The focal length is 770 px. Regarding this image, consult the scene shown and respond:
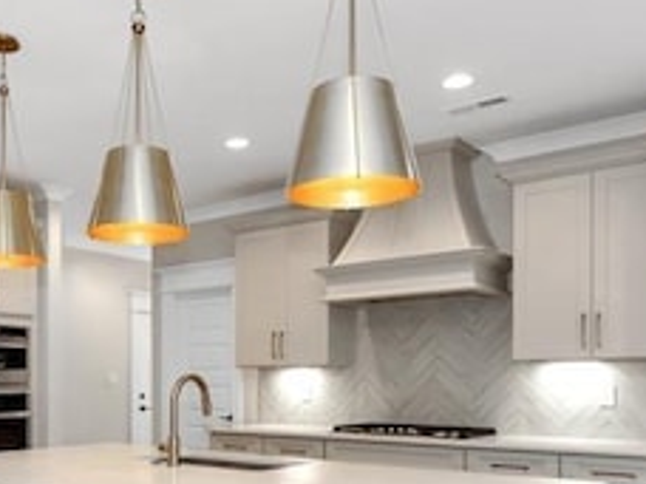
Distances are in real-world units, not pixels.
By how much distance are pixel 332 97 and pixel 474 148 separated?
3.08 m

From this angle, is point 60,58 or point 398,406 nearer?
point 60,58

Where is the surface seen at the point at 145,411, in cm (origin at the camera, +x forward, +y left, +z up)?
(760, 185, -176)

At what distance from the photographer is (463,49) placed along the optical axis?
12.1ft

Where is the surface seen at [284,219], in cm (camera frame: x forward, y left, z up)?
(552, 31, 13)

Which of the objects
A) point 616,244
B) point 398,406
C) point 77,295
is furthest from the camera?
point 77,295

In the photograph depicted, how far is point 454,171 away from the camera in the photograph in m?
4.87

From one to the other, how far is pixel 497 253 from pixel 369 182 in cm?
258

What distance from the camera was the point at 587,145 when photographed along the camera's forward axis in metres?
4.81

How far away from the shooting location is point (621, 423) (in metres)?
4.54

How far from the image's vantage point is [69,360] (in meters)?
6.91

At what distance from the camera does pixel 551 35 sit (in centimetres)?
360

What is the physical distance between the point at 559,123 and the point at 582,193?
1.53 ft

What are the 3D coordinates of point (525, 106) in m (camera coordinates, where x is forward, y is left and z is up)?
(4.45, -1.00, 0.67)

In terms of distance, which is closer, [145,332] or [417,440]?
[417,440]

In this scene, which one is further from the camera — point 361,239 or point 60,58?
point 361,239

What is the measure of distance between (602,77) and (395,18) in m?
1.30

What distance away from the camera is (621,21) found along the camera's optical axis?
11.5 feet

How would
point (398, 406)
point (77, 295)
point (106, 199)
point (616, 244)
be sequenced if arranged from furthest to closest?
point (77, 295) → point (398, 406) → point (616, 244) → point (106, 199)

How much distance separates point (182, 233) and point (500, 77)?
80.9 inches

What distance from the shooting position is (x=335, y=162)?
2065mm

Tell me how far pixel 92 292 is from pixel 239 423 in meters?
2.28

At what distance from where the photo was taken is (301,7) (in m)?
3.17
